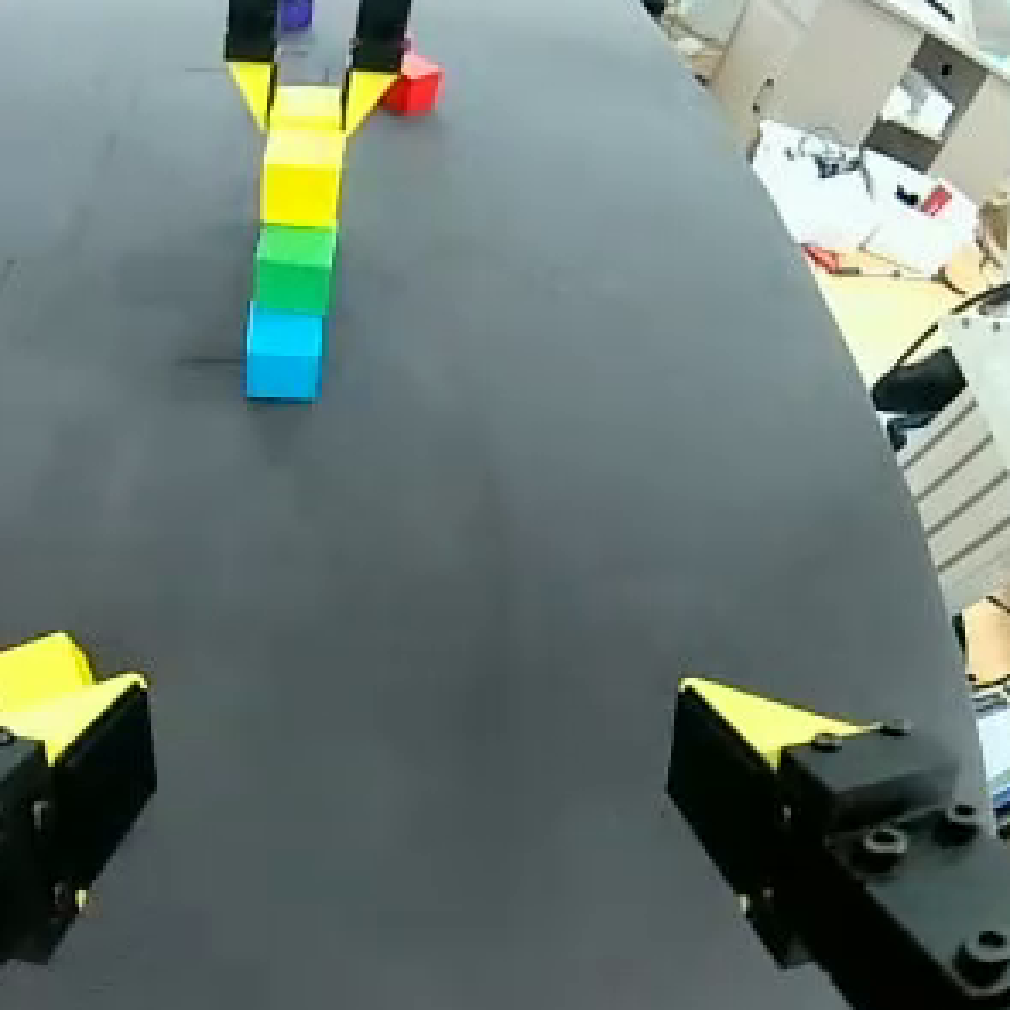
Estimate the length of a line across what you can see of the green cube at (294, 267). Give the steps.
True size ≈ 3.3 cm
Opposite edges: (289, 308), (299, 227)
Size in the image = √((299 - 289)² + (308 - 227)²) = 82 px
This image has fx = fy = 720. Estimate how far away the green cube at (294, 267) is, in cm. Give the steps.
Depth = focal length × true size / size in the image = 720 × 3.3 / 82 = 29.0 cm
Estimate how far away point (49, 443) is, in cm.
27.9
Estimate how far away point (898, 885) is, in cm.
4.6
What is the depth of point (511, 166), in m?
0.443
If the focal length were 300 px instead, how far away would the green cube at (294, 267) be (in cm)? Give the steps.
Depth = focal length × true size / size in the image = 300 × 3.3 / 82 = 12.1 cm
